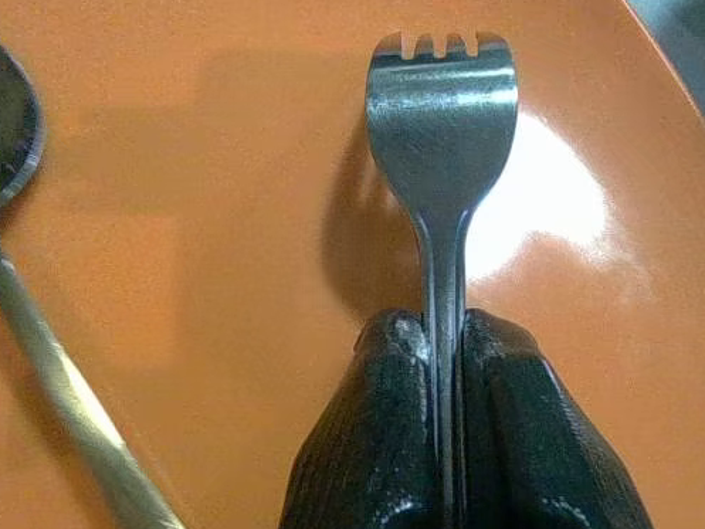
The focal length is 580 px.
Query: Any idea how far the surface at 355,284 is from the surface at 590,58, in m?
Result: 0.076 m.
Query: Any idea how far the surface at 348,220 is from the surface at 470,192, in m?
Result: 0.026 m.
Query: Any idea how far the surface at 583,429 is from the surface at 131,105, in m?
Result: 0.105 m.
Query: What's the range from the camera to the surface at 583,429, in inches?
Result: 2.5 in.
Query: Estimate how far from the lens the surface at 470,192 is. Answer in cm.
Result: 10.2 cm.
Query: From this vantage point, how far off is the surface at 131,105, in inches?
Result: 4.7 in.
